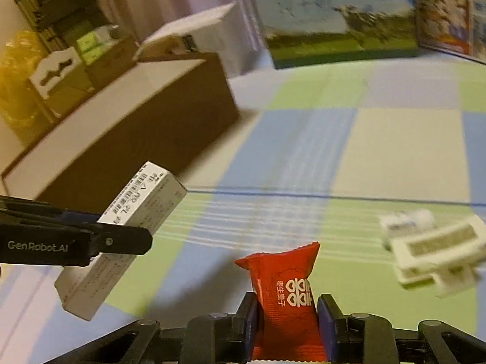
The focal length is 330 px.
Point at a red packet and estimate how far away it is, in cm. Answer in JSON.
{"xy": [287, 336], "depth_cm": 12.9}
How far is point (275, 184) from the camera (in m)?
0.37
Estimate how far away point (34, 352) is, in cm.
28.3
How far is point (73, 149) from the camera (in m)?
0.49
